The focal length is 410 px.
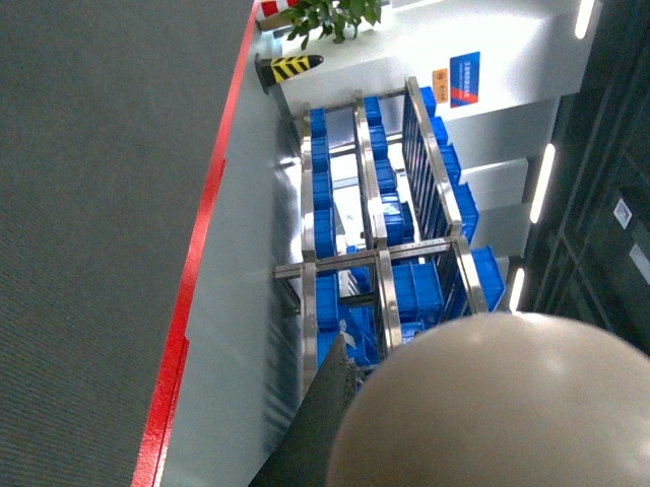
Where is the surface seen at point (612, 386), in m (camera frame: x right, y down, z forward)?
(0.044, 0.021, 0.065)

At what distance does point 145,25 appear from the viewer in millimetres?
410

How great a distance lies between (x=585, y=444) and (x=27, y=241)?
0.275 meters

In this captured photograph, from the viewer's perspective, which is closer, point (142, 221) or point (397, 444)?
point (397, 444)

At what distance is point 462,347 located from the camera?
76 mm

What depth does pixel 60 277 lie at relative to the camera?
24.8cm

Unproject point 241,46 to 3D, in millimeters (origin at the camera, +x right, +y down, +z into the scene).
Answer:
(-170, -372, 727)

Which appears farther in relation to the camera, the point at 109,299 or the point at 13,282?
the point at 109,299

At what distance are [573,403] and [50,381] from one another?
261 millimetres

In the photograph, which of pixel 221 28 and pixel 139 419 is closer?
pixel 139 419

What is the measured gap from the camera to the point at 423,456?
0.066 m

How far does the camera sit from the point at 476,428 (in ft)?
0.212

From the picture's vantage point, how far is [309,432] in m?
0.085

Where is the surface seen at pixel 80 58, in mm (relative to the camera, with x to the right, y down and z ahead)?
(-193, -148, 306)

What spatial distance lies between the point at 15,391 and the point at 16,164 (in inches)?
4.99

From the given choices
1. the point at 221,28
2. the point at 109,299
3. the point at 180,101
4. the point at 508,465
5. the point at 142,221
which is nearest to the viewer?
the point at 508,465

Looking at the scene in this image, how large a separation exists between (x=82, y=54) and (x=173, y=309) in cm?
21.4

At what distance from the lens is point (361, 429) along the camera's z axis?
7.6cm

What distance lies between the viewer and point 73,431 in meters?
0.236

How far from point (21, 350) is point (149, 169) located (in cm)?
19.9

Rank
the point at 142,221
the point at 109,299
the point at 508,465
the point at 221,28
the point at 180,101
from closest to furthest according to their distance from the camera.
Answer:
the point at 508,465, the point at 109,299, the point at 142,221, the point at 180,101, the point at 221,28

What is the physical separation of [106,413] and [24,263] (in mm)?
108

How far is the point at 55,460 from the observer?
22.2cm
